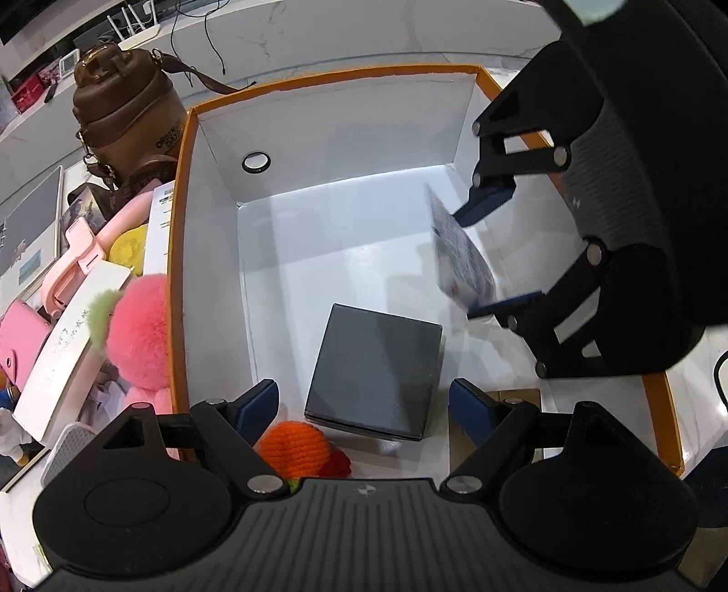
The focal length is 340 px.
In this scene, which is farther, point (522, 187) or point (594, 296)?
point (522, 187)

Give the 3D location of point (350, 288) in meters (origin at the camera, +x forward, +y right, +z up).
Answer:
(0.251, -0.011, 0.012)

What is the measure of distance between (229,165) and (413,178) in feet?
0.523

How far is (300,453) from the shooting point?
176 millimetres

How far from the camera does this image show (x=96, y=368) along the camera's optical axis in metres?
0.187

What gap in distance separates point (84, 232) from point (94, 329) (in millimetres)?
132

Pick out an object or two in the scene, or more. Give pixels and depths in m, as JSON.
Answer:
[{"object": "grey square box", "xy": [376, 376], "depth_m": 0.195}, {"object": "orange knitted toy", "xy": [296, 444], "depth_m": 0.179}, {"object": "pink plush toy", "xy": [137, 319], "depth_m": 0.175}, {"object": "brown bag", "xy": [123, 96], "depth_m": 0.196}, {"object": "white carton", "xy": [73, 337], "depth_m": 0.177}]

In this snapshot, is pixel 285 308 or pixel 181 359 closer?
pixel 181 359

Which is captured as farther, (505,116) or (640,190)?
(505,116)

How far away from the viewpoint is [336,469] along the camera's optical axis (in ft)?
0.606

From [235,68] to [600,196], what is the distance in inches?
52.40

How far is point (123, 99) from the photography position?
0.650 feet

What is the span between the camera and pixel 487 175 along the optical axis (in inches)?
6.13

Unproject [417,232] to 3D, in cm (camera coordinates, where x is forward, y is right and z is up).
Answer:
(26.9, 4.3, 5.8)

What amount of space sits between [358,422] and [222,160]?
21.1 cm

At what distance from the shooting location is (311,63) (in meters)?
1.047

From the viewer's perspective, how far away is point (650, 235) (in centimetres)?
7.9

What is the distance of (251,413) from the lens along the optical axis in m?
0.112
